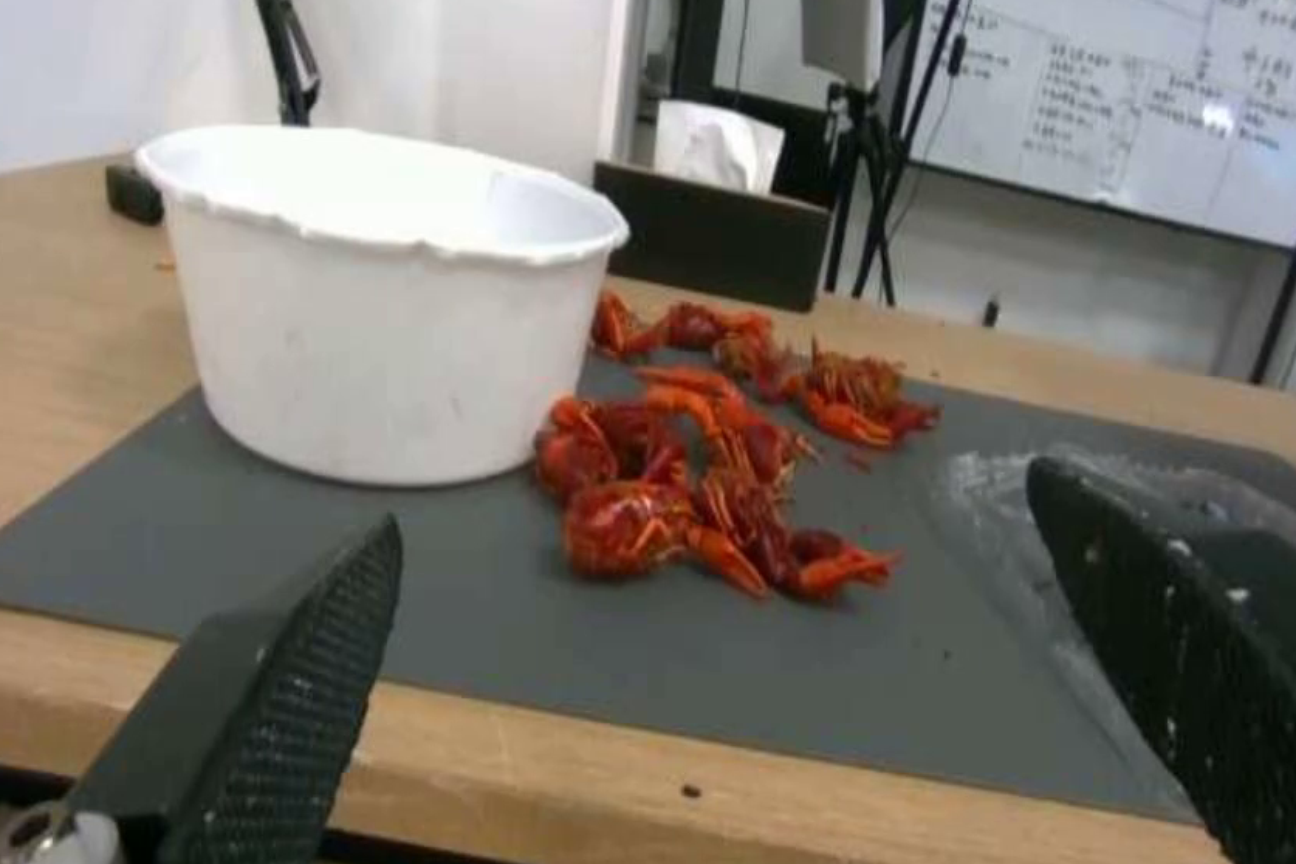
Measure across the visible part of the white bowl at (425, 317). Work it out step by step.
Actual span ≈ 17.5 cm
Opposite edges: (179, 277), (584, 344)
Span in pixels = √((584 − 179)² + (344 − 277)²) = 411 px
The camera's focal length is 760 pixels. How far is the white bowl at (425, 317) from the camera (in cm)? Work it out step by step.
Distance from the camera = focal length × actual span ÷ span in pixels = 760 × 17.5 ÷ 411 = 32.4 cm
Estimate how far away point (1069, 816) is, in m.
0.245
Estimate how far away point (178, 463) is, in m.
0.323
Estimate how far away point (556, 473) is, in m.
0.345
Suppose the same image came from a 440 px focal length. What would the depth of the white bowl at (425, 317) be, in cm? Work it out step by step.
Distance from the camera = focal length × actual span ÷ span in pixels = 440 × 17.5 ÷ 411 = 18.7 cm
